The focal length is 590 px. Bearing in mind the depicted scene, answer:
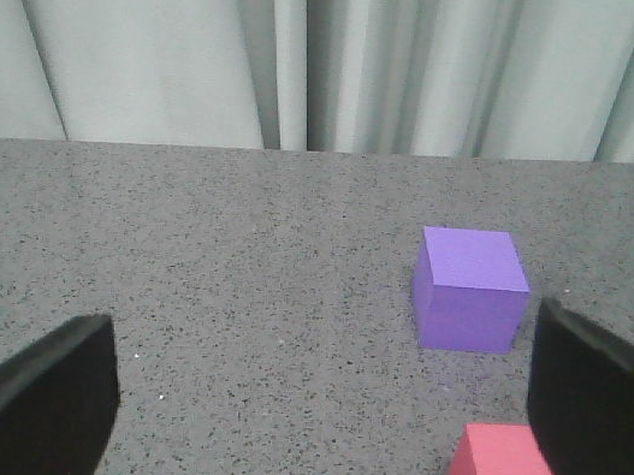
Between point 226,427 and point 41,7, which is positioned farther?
point 41,7

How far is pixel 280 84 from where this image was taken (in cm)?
57.0

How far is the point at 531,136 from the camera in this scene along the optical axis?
0.615 m

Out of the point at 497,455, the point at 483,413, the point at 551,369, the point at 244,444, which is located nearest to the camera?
the point at 551,369

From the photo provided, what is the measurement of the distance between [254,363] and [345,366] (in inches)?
2.36

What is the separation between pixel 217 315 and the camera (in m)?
0.421

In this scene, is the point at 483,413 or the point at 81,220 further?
the point at 81,220

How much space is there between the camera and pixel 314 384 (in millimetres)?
380

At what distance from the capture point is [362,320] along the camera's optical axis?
0.423 meters

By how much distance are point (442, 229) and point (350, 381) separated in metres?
0.123

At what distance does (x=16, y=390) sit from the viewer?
7.0 cm

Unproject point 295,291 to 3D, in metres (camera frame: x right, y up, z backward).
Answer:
(-0.016, -0.040, -0.443)

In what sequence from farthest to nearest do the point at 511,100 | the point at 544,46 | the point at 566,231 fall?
the point at 511,100, the point at 544,46, the point at 566,231

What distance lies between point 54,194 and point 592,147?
0.529 meters

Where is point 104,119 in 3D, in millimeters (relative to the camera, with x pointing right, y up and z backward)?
(-211, 117, -586)

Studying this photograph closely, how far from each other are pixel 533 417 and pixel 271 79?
52.6 centimetres

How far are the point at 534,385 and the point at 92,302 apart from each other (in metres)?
0.379

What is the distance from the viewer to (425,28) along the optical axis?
56.9cm

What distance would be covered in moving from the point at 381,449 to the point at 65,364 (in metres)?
0.295

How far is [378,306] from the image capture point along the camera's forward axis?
1.429 feet

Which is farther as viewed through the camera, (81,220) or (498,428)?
(81,220)

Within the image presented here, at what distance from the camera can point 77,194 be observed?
1.713ft

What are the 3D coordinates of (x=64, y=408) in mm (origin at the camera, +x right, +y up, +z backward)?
(-34, -23, -81)
